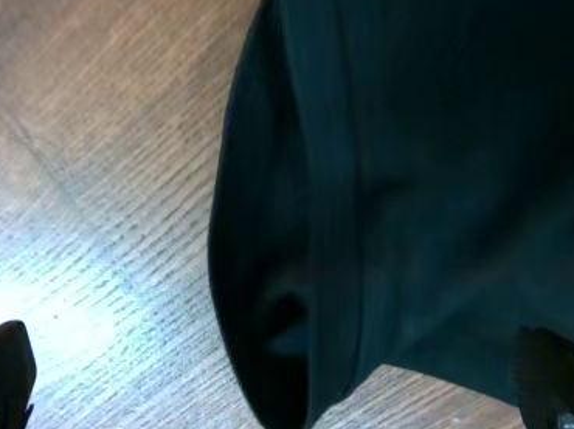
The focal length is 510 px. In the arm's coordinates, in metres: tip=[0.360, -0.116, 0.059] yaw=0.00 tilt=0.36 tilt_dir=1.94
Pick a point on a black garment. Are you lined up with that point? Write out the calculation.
Black garment: pixel (501, 168)
Spot straight below the gripper: (311, 253)
Offset right in the image ~ 0.058 m
Offset up in the image ~ 0.028 m
Image right, in the arm's axes = (cos(yaw), sin(yaw)) = (cos(0.00), sin(0.00)) = (1.000, 0.000)
Image up, in the arm's axes = (-sin(yaw), cos(yaw)) = (0.000, 1.000)
Move = offset right * image right + offset up * image up = 0.058 * (1.000, 0.000) + 0.028 * (0.000, 1.000) = (0.058, 0.028) m
New position = tip + move = (0.360, -0.116) + (0.058, 0.028) = (0.418, -0.088) m
Distance to move = sqrt(0.058**2 + 0.028**2) = 0.064 m
Lined up (within 0.02 m)? 0.064 >= 0.02, so no
